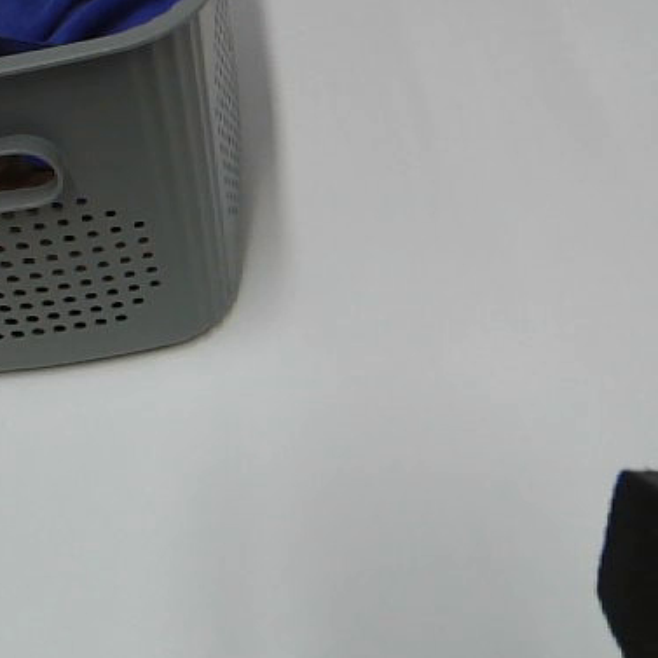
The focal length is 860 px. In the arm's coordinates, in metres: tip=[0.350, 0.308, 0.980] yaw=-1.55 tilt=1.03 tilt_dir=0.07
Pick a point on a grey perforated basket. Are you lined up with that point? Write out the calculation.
Grey perforated basket: pixel (7, 260)
Going straight down, the gripper lands: below the picture
Gap right in the picture ≈ -0.122 m
Gap up in the picture ≈ 0.205 m
Picture right, in the arm's axes = (cos(yaw), sin(yaw)) = (cos(-1.55), sin(-1.55)) = (0.021, -1.000)
Picture up, in the arm's axes = (-sin(yaw), cos(yaw)) = (1.000, 0.021)
Move = gap right × picture right + gap up × picture up = -0.122 × (0.021, -1.000) + 0.205 × (1.000, 0.021) = (0.202, 0.126) m
New position = tip + move = (0.350, 0.308) + (0.202, 0.126) = (0.552, 0.434) m
Length of the move = √(0.202² + 0.126²) = 0.238 m
Lined up (within 0.02 m)? 0.238 ≥ 0.02, so no
